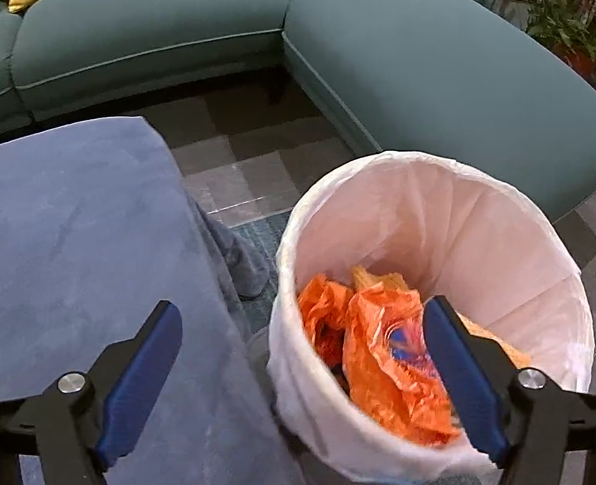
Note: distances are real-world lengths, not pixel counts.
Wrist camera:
From pixel column 224, row 40 to pixel column 264, row 158 it is 13.2 inches.
Of the two, pixel column 195, row 343 and pixel column 472, row 117, the one nearest the camera is pixel column 195, row 343.
Looking through the camera, pixel column 224, row 40 is about 32.5 inches away.
The scene depth at pixel column 379, row 58 is 26.4 inches.
The z-distance from the camera to pixel column 365, row 460 is 9.1 inches.
The depth of pixel column 586, row 360 is 8.1 inches.
